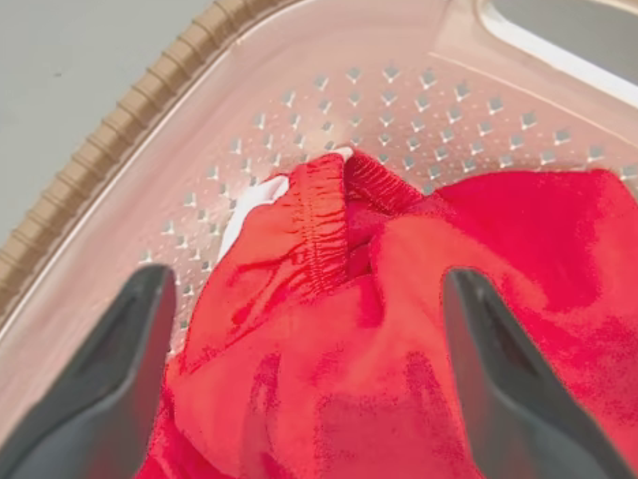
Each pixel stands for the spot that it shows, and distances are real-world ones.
* **line length point (442, 42) to point (19, 262):** 147mm.
* **est. distance point (526, 97) to point (577, 330):** 80mm.
* **point (590, 468) ↔ point (107, 173) distance:** 154mm.
